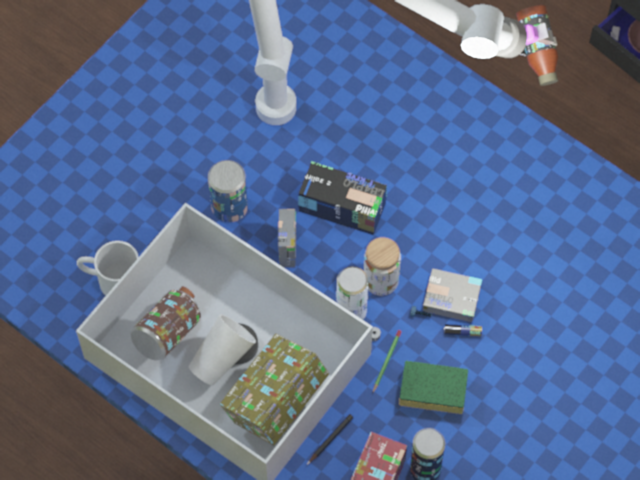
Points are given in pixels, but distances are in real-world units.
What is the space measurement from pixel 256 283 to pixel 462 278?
0.36 metres

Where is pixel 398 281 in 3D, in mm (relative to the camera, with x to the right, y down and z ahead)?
(139, 73, 3288)

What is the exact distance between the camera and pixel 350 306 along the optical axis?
319.3 centimetres

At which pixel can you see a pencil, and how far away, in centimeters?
(387, 359), 322.9 centimeters

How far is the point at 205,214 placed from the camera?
3363 millimetres

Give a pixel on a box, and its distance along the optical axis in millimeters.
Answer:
(287, 238), 3243 millimeters

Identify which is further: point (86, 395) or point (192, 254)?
point (86, 395)

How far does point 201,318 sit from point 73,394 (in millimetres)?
789

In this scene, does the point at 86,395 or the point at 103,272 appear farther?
the point at 86,395

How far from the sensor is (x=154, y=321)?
10.247 feet

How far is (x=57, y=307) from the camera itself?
3.28 m

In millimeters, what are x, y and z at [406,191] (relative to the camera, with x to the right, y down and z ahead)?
(158, -88, 3382)

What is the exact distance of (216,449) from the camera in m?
3.16

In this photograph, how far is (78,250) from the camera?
3.33m

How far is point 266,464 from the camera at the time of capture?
3033 millimetres

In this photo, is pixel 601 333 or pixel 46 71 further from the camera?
pixel 46 71

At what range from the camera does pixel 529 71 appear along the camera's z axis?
4317mm

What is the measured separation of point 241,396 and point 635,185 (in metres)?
0.84

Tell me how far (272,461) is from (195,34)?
906 mm
